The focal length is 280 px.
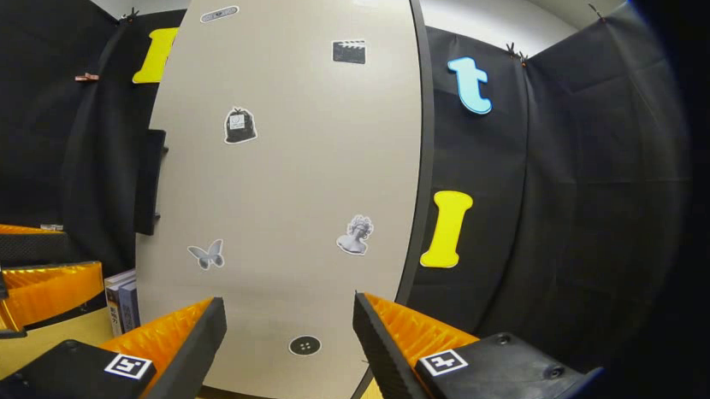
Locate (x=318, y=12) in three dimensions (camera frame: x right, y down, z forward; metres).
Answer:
(-0.035, -0.322, 0.327)

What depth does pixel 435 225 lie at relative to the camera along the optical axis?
1033 mm

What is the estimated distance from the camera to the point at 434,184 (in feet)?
3.358

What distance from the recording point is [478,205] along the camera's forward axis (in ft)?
3.452

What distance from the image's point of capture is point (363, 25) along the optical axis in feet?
1.108

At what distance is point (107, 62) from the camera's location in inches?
28.36

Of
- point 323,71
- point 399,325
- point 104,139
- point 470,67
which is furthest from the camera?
point 470,67

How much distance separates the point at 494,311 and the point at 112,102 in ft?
6.451

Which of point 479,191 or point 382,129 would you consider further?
point 479,191

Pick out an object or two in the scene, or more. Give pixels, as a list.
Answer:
- cabinet door (282, 196)
- butterfly (206, 254)
- dark vertical handle (150, 180)
- bust (354, 235)

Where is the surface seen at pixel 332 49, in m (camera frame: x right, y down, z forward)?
(-0.020, -0.233, 0.329)

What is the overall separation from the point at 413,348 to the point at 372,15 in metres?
0.459

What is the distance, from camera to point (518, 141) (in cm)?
106.7

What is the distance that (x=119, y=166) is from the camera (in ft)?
2.465

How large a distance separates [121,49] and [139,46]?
0.388ft

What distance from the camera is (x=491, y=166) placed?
105.4cm

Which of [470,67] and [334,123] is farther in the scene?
[470,67]

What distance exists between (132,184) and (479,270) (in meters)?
1.443
